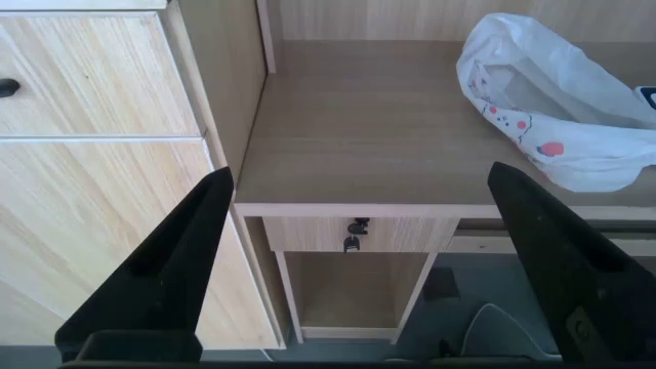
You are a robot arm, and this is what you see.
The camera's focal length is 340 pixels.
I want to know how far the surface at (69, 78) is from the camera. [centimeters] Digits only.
31
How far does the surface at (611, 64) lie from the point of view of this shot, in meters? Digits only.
0.69
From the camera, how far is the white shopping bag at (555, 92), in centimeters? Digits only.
57
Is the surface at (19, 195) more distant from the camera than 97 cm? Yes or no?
no
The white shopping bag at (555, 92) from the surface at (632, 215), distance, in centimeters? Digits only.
23
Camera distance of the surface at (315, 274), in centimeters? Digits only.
101
